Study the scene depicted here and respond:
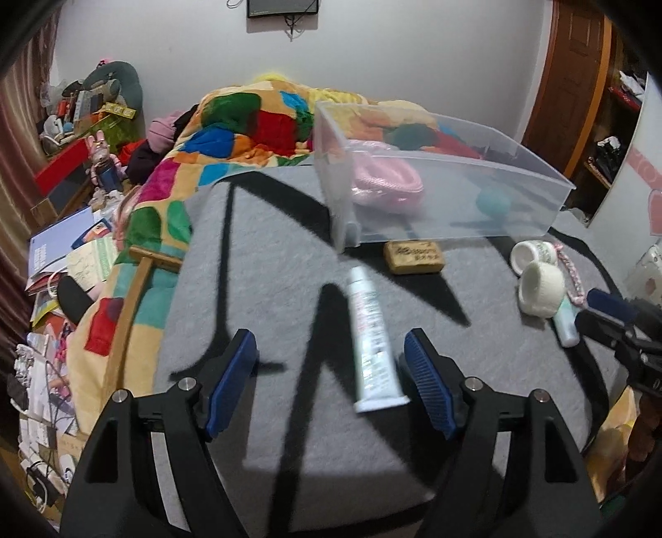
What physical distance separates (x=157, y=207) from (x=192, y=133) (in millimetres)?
302

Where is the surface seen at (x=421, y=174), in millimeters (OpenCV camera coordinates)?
(57, -58, 144)

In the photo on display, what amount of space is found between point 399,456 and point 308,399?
0.173ft

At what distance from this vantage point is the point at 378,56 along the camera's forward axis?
1.191 m

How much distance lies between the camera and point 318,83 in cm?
130.7

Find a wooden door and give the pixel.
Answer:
(575, 75)

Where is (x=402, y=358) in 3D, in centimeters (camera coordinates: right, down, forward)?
(3.8, 4.9, 12.7)

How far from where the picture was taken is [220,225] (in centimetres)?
19.4

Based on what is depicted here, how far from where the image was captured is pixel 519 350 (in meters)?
0.127

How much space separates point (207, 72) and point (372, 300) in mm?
1712

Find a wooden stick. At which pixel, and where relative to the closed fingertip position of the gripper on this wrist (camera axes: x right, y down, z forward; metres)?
(133, 298), offset (-0.247, 0.003, 0.115)

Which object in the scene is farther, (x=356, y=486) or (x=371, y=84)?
(x=371, y=84)

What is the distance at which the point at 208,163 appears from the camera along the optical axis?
0.465 meters

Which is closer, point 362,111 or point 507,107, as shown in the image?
point 362,111

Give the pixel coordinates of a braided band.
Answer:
[571,273]

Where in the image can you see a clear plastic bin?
[517, 199]

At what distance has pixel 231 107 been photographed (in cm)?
51.1

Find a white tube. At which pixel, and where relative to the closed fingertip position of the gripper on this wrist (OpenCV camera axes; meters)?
[372, 339], offset (0.022, 0.002, -0.004)

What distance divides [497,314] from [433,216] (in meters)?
0.085

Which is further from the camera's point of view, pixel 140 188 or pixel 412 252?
pixel 140 188

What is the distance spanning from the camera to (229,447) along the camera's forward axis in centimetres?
9.0

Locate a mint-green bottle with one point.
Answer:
[566,325]

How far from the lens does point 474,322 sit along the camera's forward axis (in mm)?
143
